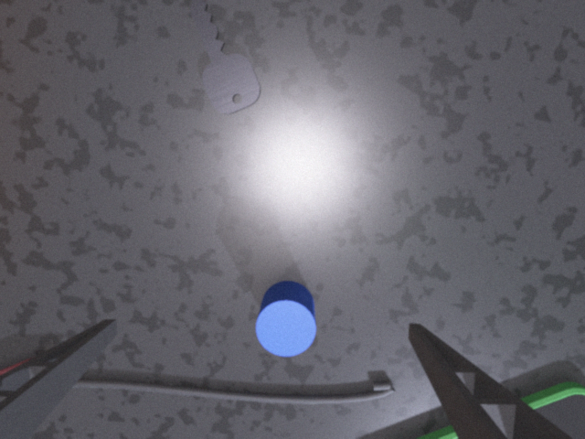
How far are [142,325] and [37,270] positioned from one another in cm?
5.3

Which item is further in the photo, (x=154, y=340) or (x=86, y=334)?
(x=154, y=340)

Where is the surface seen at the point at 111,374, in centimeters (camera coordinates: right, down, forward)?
(-8.6, 7.4, 20.8)

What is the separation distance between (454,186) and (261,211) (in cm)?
8.3

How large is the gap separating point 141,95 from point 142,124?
0.039 ft

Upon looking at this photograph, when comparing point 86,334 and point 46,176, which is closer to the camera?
point 86,334

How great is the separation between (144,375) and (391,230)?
0.13m

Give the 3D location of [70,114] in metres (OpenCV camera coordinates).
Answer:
(-0.094, -0.044, 0.185)

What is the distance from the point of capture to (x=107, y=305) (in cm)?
20.1

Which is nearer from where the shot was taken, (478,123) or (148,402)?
(478,123)

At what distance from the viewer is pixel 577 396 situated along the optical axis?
195mm

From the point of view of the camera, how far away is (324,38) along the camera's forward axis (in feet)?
0.58

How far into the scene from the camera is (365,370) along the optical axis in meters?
0.20

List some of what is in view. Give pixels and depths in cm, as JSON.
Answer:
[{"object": "cylinder", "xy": [286, 318], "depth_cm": 17.5}, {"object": "key", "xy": [224, 68], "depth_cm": 17.7}]

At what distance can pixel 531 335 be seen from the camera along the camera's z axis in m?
0.20

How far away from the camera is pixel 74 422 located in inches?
8.41

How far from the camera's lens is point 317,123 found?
18.3 centimetres

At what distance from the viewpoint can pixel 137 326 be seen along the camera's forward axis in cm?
20.3
